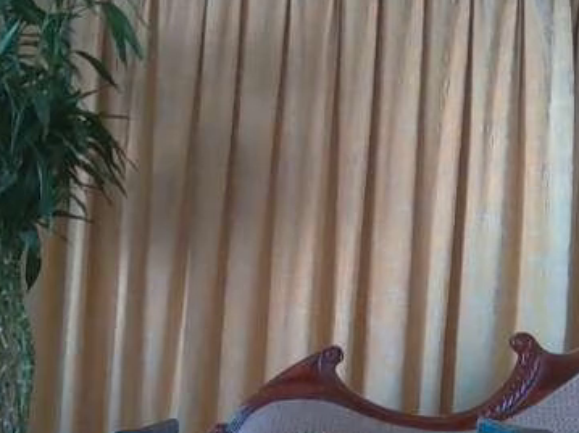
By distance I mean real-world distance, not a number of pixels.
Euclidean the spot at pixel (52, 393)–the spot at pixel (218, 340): 69 centimeters
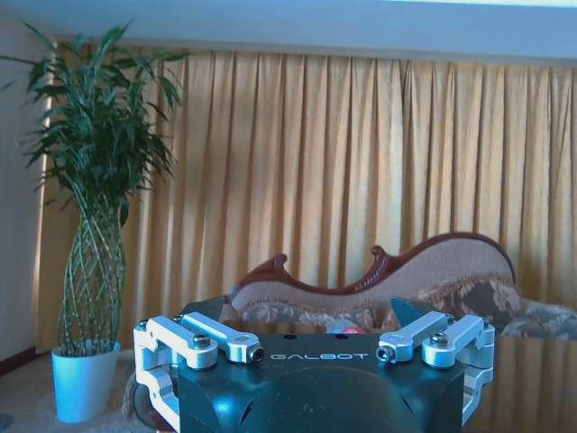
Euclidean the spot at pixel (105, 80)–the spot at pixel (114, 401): 183 centimeters
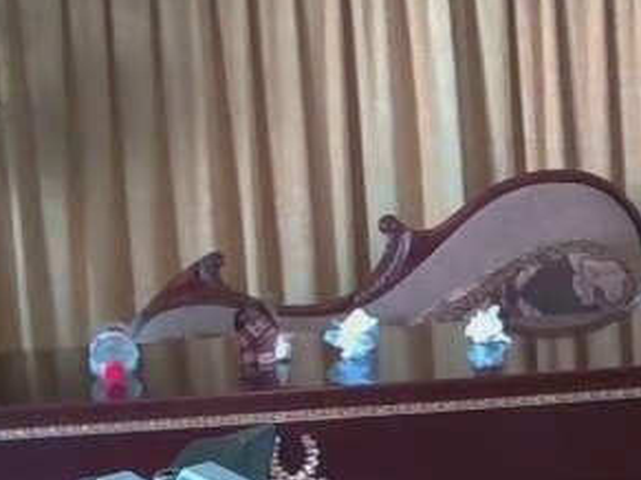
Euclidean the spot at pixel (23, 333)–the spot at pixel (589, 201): 217 centimeters
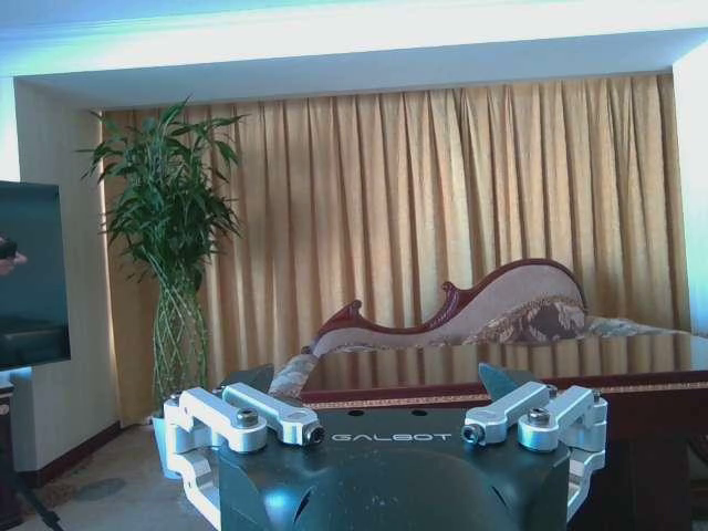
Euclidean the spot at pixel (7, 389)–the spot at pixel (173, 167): 142 centimeters
